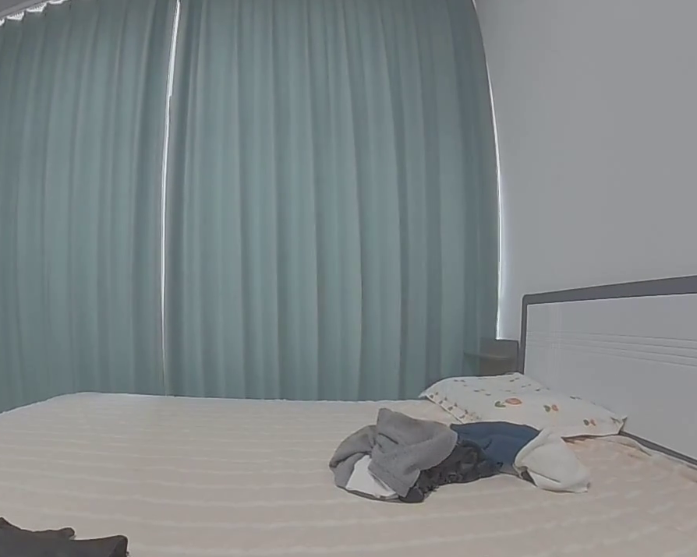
Of the point at x=556, y=542 and the point at x=257, y=347, the camera is closer to the point at x=556, y=542.
For the point at x=65, y=484 versus the point at x=442, y=46, closer to the camera is the point at x=65, y=484.
The camera sees the point at x=388, y=345 at a depth of 2.01 meters.
The 3D distance between the point at x=388, y=345 and the point at x=442, y=46 comes to 1.68 meters.
